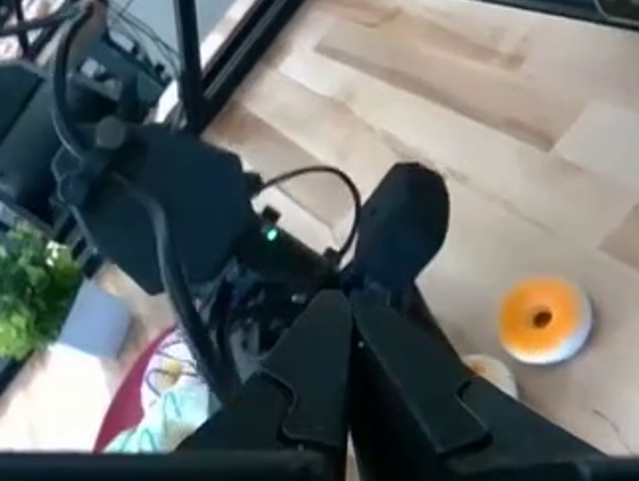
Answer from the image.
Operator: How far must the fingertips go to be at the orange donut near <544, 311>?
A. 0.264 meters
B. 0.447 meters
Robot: A
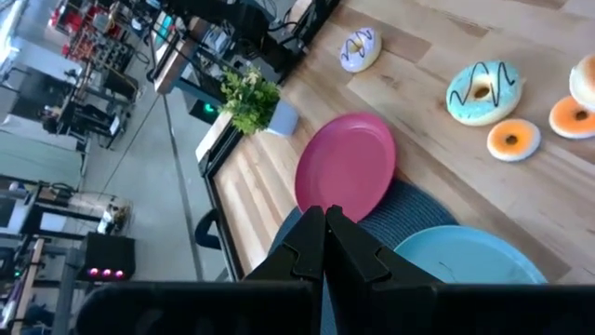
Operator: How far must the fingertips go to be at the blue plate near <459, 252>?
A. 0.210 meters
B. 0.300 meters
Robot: B
